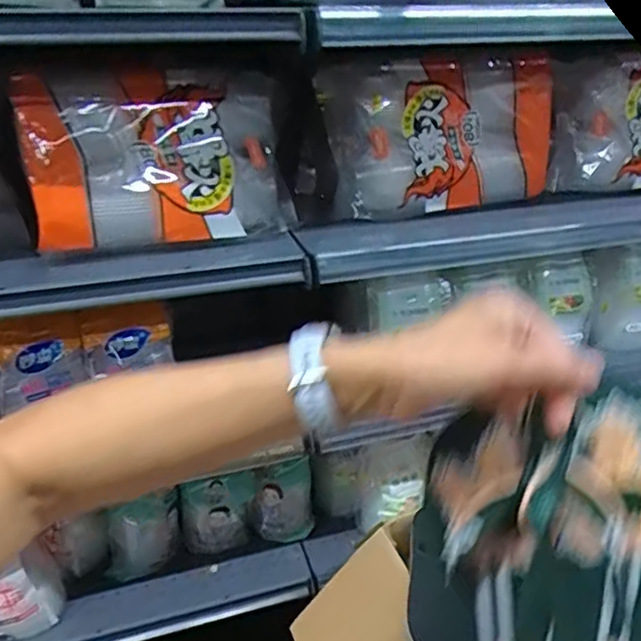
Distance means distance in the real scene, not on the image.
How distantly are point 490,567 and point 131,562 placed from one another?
83.4cm

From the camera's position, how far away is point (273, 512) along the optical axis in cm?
110.8

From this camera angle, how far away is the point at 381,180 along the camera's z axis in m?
0.852

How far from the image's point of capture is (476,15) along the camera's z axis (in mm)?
730

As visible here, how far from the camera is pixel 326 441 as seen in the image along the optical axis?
3.044ft

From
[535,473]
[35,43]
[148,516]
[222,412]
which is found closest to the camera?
[222,412]

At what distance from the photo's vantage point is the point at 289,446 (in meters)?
0.901

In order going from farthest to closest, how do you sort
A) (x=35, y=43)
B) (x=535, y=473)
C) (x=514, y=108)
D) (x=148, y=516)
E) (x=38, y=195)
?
(x=148, y=516) → (x=514, y=108) → (x=38, y=195) → (x=35, y=43) → (x=535, y=473)

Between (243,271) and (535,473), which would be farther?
(243,271)

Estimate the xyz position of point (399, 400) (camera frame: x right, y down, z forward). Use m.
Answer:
(0.042, 0.043, 0.318)

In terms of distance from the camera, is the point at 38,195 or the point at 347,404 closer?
the point at 347,404

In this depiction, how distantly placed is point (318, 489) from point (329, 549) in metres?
0.112

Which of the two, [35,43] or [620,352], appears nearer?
[35,43]

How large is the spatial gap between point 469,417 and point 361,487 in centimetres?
79.9

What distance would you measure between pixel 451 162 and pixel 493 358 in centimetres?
61.9

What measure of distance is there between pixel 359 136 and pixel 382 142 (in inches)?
1.39

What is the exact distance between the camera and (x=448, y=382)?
0.309 meters

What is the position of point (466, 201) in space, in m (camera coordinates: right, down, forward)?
(0.221, -0.180, 0.905)

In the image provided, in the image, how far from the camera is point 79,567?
105.7cm

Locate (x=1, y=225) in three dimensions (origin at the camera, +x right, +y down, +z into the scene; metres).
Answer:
(-0.419, -0.125, 0.785)

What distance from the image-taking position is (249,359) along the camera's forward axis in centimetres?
32.8

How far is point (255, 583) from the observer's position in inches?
41.81

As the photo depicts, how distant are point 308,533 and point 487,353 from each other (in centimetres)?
93.9
